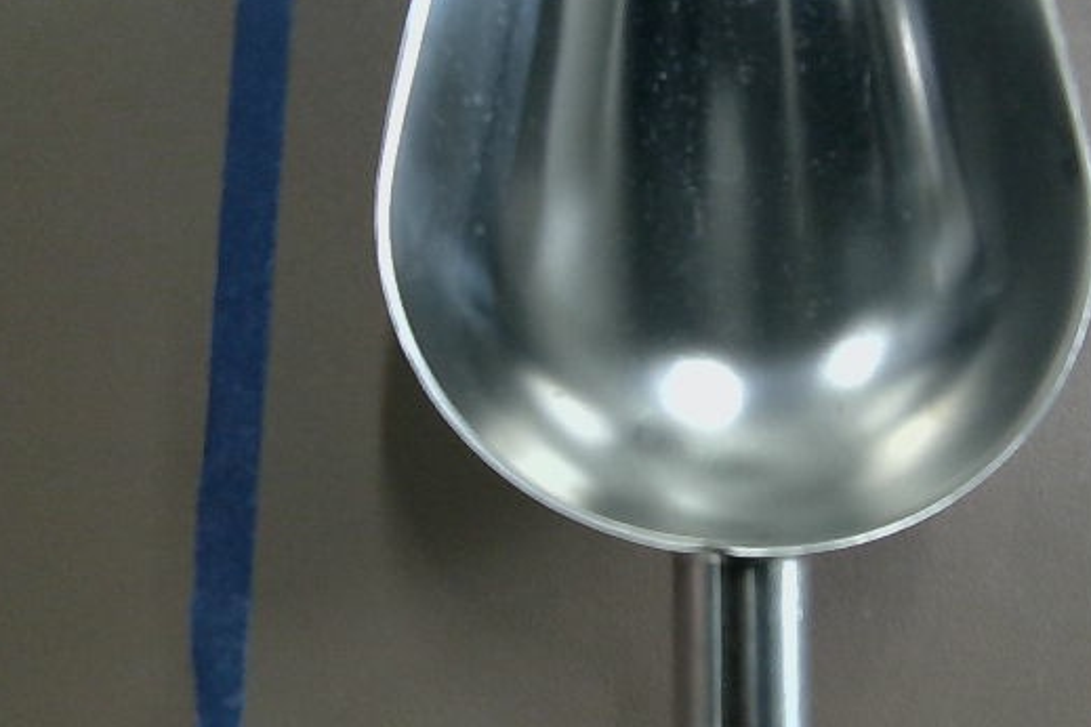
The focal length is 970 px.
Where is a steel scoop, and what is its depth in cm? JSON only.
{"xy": [740, 204], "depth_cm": 16.1}
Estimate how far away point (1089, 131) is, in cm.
18.3
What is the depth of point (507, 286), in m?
0.154
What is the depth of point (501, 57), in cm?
16.0
